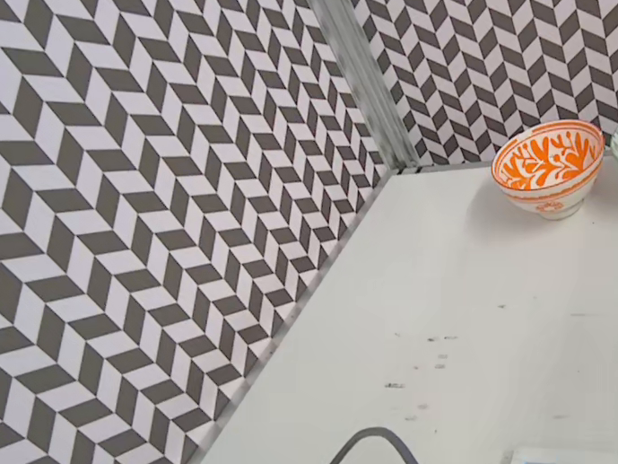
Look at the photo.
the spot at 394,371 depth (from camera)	52.3 cm
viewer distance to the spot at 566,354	43.4 cm
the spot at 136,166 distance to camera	56.4 cm
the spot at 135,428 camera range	54.9 cm
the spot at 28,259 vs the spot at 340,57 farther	the spot at 340,57
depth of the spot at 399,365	52.4 cm
